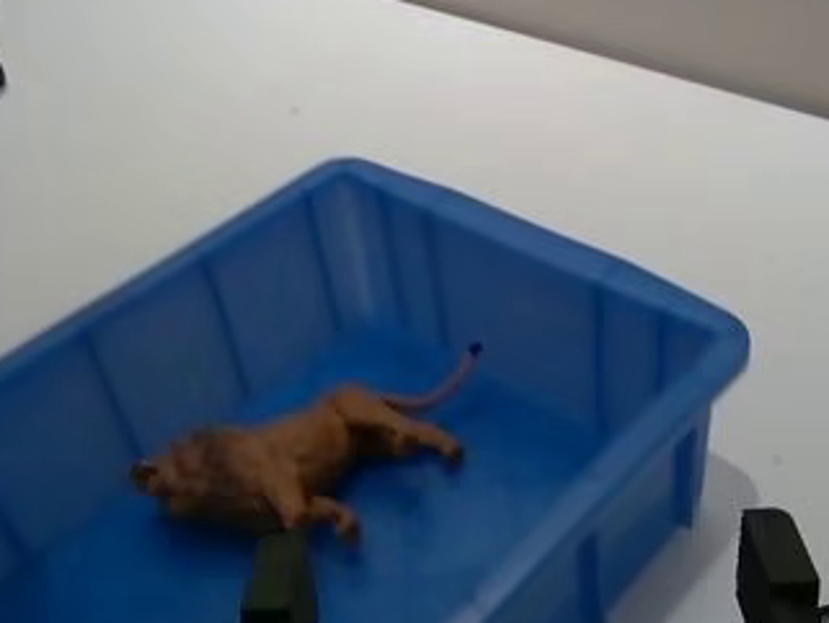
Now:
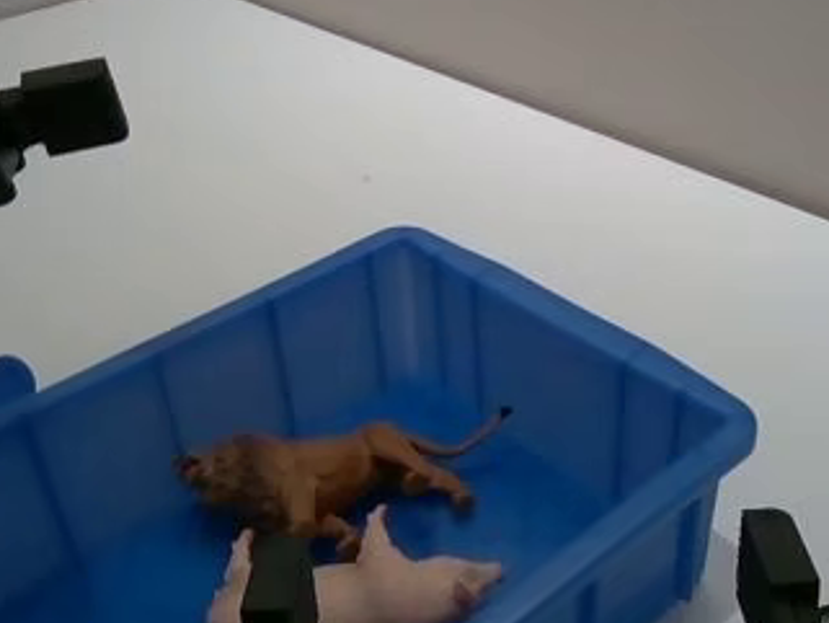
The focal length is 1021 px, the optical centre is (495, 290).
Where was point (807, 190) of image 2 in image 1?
[761, 79]
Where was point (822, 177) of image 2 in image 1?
[776, 64]
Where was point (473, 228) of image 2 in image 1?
[416, 153]
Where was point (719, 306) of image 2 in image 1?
[684, 210]
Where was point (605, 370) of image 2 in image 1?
[579, 294]
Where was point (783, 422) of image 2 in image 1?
[765, 327]
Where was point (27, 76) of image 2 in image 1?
out of view
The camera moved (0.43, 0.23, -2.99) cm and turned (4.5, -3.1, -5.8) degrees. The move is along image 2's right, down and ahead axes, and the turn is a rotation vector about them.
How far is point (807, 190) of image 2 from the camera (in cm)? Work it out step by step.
In image 1: (761, 79)
Lens distortion: small
With the camera's turn undone = (761, 79) rotated by (-4.5, 3.1, 5.8) degrees = (833, 189)
Disparity in x = 833 − 807 = 26 px
Pixels from centre = 833 − 495 = 338 px
Depth = (focal length × move right − pixels from centre × move ahead) / disparity = (1021 × 0.43 − 338 × (-2.99)) / 26 = (439.03 − (-1010.62)) / 26 = 1449.65 / 26 = 55.8 cm
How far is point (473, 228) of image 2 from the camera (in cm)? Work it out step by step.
In image 1: (416, 153)
Lens distortion: small
With the camera's turn undone = (416, 153) rotated by (-4.5, 3.1, 5.8) degrees = (482, 230)
Disparity in x = 482 − 473 = 9 px, too small to triangulate
Depth by eye ≈ 55.5 cm
